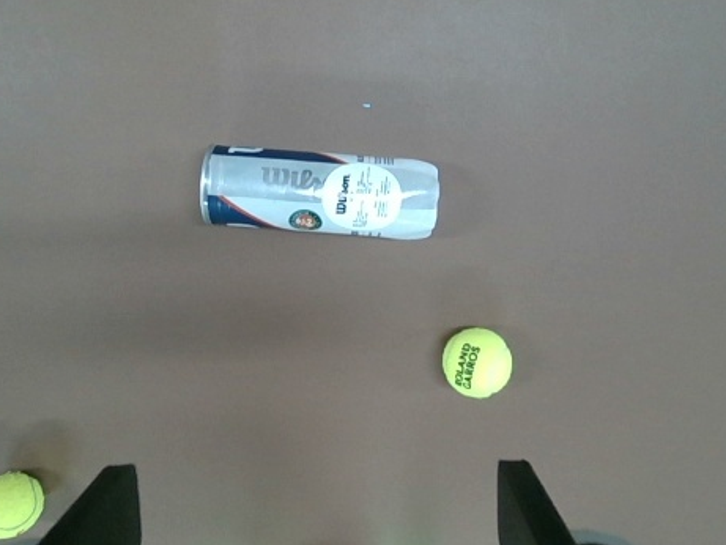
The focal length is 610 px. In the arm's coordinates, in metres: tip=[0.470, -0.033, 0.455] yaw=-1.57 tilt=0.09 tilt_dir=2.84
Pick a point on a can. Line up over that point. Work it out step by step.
Can: at (290, 191)
Spot straight below the gripper: (354, 228)
Error right in the picture ≈ -0.056 m
Error up in the picture ≈ 0.034 m
Picture right, in the arm's axes = (cos(yaw), sin(yaw)) = (cos(-1.57), sin(-1.57)) = (0.001, -1.000)
Picture up, in the arm's axes = (-sin(yaw), cos(yaw)) = (1.000, 0.001)
Move = error right × picture right + error up × picture up = -0.056 × (0.001, -1.000) + 0.034 × (1.000, 0.001) = (0.034, 0.056) m
Target = tip + move = (0.470, -0.033) + (0.034, 0.056) = (0.504, 0.023) m
Length of the move = √(0.034² + 0.056²) = 0.066 m
Lined up already (within 0.02 m)? 0.066 ≥ 0.02, so no
